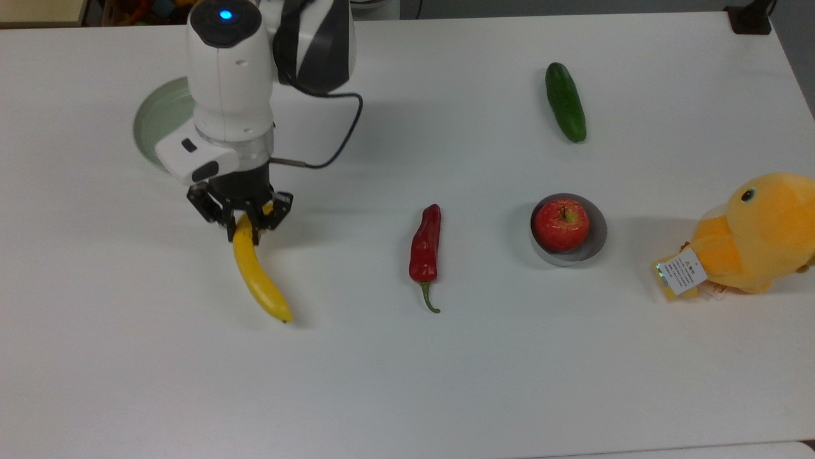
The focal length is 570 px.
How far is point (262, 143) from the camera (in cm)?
65.4
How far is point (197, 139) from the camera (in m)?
0.64
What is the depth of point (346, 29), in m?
0.65
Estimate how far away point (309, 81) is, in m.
0.67
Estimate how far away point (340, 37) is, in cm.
63.9
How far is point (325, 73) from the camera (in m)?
0.65
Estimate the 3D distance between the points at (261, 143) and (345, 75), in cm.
12.8
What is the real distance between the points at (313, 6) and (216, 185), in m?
0.24
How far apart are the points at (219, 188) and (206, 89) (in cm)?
15.8
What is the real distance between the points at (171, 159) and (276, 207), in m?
0.17
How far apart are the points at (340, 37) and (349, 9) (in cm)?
4.4
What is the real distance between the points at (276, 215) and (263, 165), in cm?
9.5
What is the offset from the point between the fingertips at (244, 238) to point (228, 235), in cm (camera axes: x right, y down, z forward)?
-1.7, -0.4, -2.0
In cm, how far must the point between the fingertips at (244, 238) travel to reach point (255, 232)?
3.8
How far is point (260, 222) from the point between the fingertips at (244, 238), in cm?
6.4
